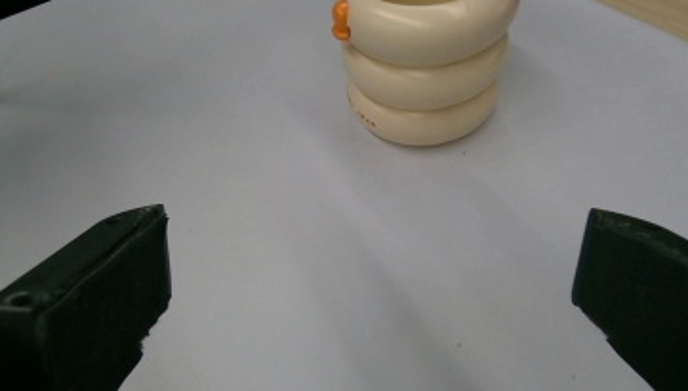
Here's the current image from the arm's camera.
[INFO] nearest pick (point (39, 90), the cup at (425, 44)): The cup at (425, 44)
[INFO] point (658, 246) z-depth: 7.0 centimeters
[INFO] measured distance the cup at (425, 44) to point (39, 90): 36.8 centimeters
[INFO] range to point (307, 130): 30.4 centimeters
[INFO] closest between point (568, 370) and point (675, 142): Point (568, 370)
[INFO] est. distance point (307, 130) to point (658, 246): 25.3 centimeters
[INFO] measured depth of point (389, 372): 20.5 centimeters
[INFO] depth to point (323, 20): 38.2 centimeters
